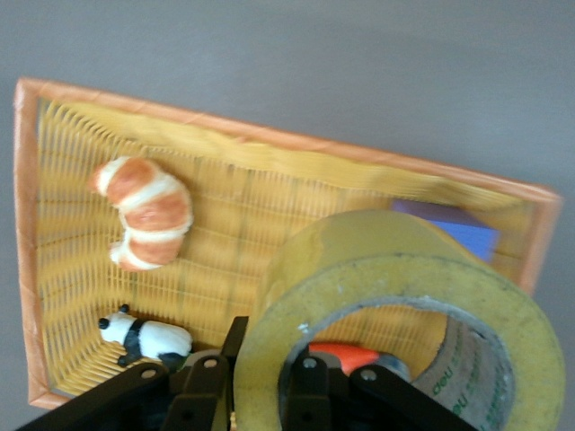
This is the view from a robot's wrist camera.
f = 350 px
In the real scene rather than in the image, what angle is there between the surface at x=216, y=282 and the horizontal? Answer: 0 degrees
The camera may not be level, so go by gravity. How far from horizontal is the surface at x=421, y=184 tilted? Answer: 63 degrees
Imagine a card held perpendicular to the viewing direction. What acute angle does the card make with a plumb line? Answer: 76 degrees
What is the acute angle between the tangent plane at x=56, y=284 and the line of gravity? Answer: 18 degrees
